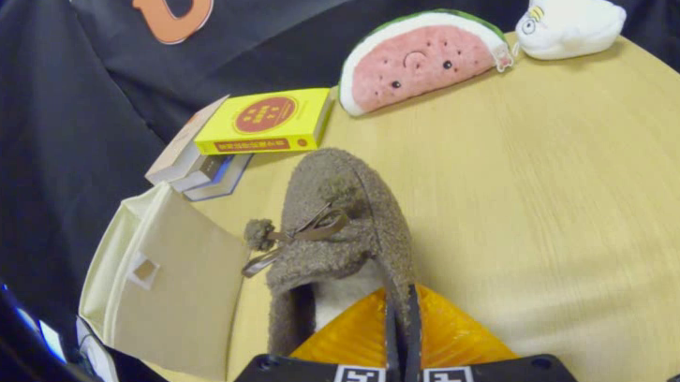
What's the depth of the white plush near (570,22) in this frame? Measure in cm.
26.6 centimeters
What's the depth of the wooden table near (603,205) in this frame? Measure in cm.
18.7 centimeters
What's the depth of the watermelon-slice plush near (420,60) in this frame? Measure in cm.
41.3 centimeters
What's the depth of the spot at pixel (375,306) in this frame? Measure in cm.
12.9 centimeters
What's the depth of the spot at pixel (225,197) in this frame? Measure in cm.
57.9 centimeters
